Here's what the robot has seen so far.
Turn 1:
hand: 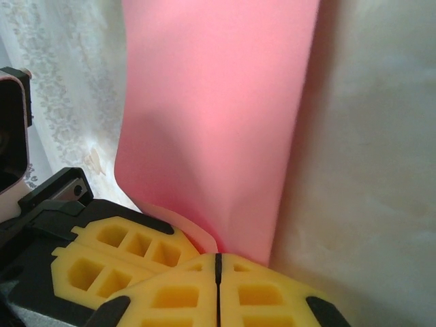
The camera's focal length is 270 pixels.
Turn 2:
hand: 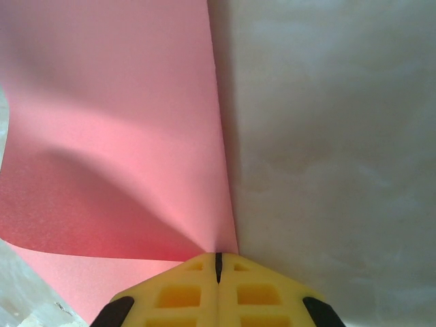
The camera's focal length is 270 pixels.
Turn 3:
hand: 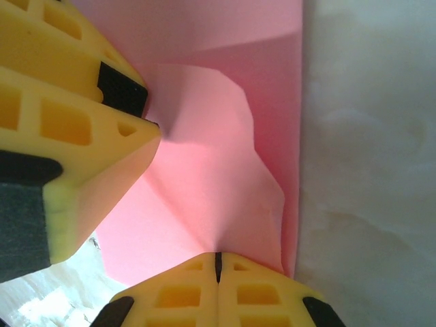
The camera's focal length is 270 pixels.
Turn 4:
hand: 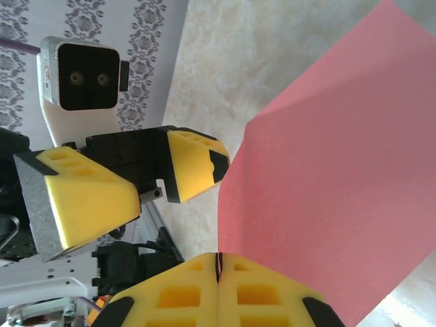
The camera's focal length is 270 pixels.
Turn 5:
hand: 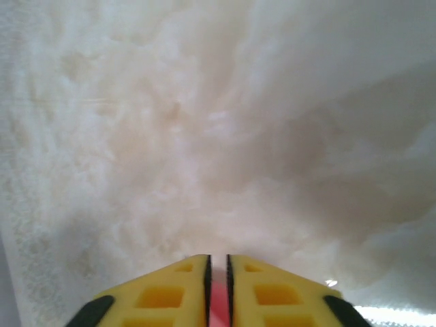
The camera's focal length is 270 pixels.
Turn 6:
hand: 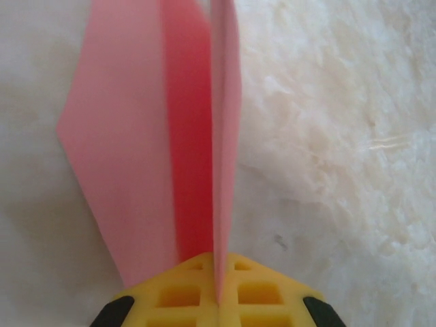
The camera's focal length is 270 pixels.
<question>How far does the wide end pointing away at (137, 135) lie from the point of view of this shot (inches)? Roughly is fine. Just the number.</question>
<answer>5</answer>
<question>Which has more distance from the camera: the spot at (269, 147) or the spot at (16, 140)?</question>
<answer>spot at (269, 147)</answer>
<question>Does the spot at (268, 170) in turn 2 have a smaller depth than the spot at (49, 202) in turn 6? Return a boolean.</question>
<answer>True</answer>
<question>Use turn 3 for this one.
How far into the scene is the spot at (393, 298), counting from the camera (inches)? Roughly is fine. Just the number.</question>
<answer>3</answer>
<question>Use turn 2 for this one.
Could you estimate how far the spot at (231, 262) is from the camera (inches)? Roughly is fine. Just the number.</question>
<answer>3</answer>
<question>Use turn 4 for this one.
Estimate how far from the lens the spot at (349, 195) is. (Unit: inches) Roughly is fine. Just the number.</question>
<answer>8</answer>
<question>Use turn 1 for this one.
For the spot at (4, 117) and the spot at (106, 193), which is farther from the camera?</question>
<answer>spot at (106, 193)</answer>
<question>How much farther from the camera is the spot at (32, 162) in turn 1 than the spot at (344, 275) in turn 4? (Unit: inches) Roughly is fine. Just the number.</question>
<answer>19</answer>
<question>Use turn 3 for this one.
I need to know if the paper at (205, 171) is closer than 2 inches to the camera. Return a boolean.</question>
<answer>False</answer>
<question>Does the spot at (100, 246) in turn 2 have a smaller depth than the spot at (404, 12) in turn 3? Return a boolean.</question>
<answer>False</answer>
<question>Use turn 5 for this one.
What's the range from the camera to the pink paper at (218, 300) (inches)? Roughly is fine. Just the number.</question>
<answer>6</answer>
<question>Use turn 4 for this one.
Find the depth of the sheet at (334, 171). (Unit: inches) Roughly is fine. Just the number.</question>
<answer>8</answer>
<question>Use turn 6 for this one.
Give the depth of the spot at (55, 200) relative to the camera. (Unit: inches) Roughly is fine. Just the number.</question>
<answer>4</answer>
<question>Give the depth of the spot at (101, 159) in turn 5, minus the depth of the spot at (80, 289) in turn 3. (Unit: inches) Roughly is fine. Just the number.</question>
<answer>2</answer>
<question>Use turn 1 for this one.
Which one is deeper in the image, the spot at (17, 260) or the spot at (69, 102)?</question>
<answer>spot at (69, 102)</answer>
